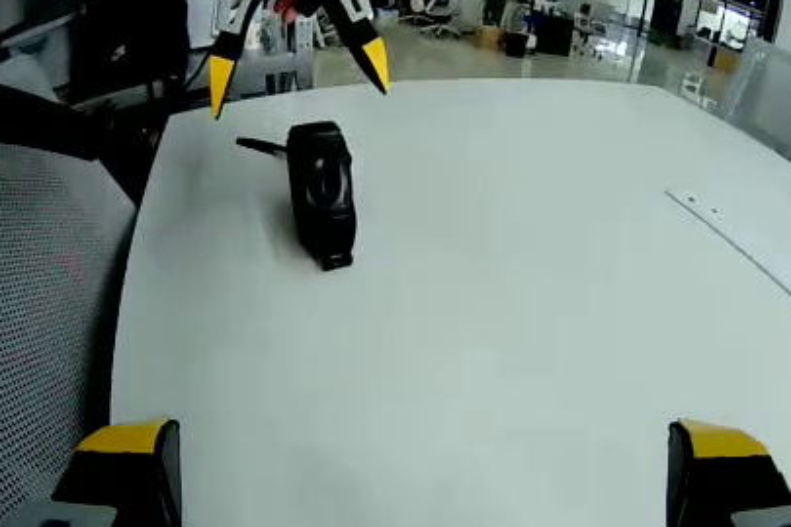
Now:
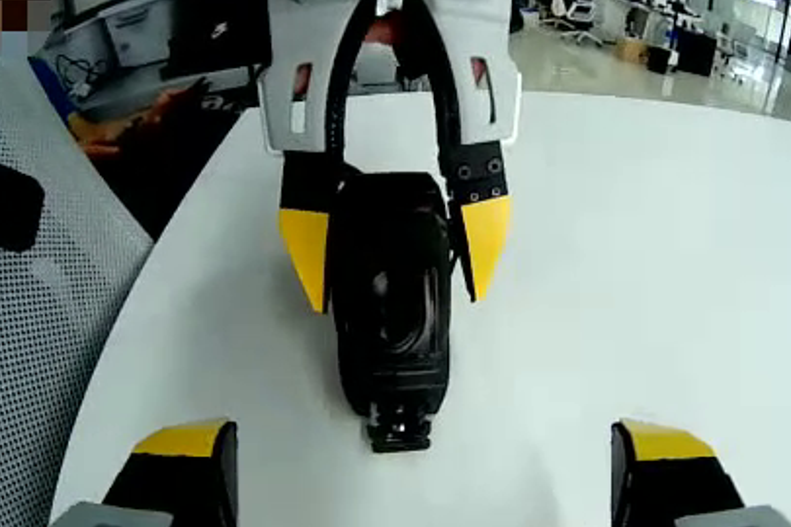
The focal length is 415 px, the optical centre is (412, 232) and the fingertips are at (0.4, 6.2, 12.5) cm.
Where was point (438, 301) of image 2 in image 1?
[344, 181]
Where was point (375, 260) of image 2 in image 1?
[315, 151]
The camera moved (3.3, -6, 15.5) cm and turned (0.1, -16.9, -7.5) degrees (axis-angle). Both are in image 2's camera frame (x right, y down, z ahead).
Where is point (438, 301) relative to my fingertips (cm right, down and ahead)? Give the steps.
Same point in image 1: (344, 181)
Lens distortion: small
With the camera's turn undone = (344, 181) rotated by (-0.1, 16.9, 7.5) degrees = (474, 181)
Parallax in y = 181 - 301 = -120 px
Pixels from centre = 181 - 232 = -51 px
Depth = (focal length * move down - pixels from centre * move ahead) / parallax = (415 * (-6) - (-51) * 15.5) / (-120) = (-2490 - (-790.5)) / (-120) = -1699.5 / (-120) = 14.2 cm
Right of the camera = (x - centre x) * depth / focal length = (438 - 412) * 14.2 / 415 = 0.9 cm
Down from the camera = (y - centre y) * depth / focal length = (301 - 232) * 14.2 / 415 = 2.4 cm
Offset = (right, down, depth) - fingertips = (0.9, 2.4, 14.2) - (0.4, 6.2, 12.5) = (0.5, -3.8, 1.7) cm
Between the fingers? no
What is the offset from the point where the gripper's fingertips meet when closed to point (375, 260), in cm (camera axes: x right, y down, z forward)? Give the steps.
Same point in image 1: (315, 151)
Lens distortion: too large to triangulate
Estimated depth ~ 14.0 cm
Right of the camera = (x - centre x) * depth / focal length = (375 - 412) * 14.0 / 415 = -1.2 cm
Down from the camera = (y - centre y) * depth / focal length = (260 - 232) * 14.0 / 415 = 0.9 cm
Offset = (right, down, depth) - fingertips = (-1.2, 0.9, 14.0) - (0.4, 6.2, 12.5) = (-1.6, -5.3, 1.5) cm
Between the fingers? no
